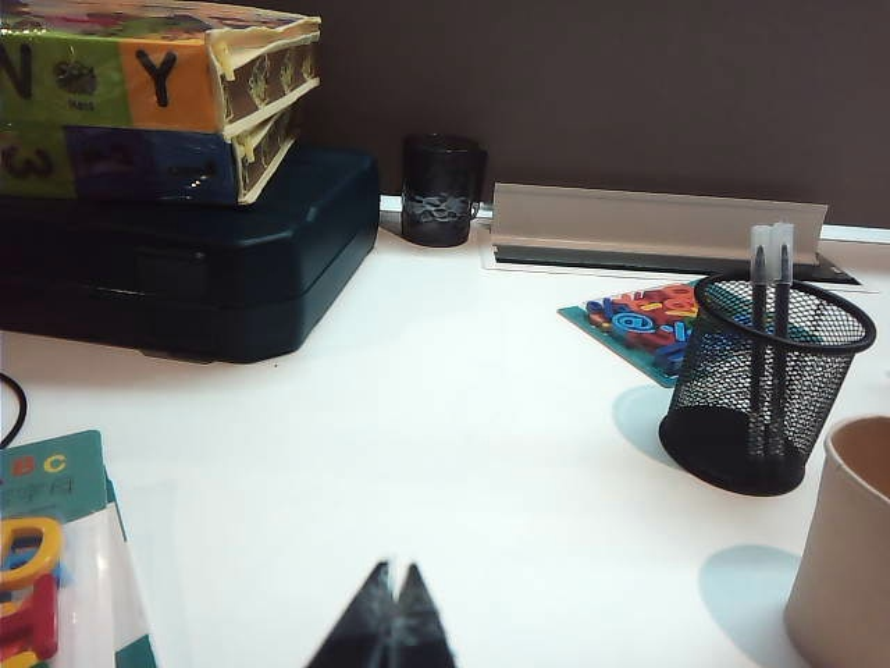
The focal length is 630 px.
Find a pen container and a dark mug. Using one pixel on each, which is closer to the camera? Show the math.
Pen container: pixel (765, 383), depth ≈ 32.9 cm
Dark mug: pixel (441, 189), depth ≈ 62.7 cm
Depths: 32.9 < 62.7
Closer: pen container
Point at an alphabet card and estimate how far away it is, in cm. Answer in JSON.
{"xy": [638, 319], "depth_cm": 51.0}
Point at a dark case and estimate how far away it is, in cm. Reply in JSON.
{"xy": [181, 265], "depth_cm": 39.4}
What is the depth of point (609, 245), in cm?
69.9
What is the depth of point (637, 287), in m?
0.597
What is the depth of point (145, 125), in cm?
38.5
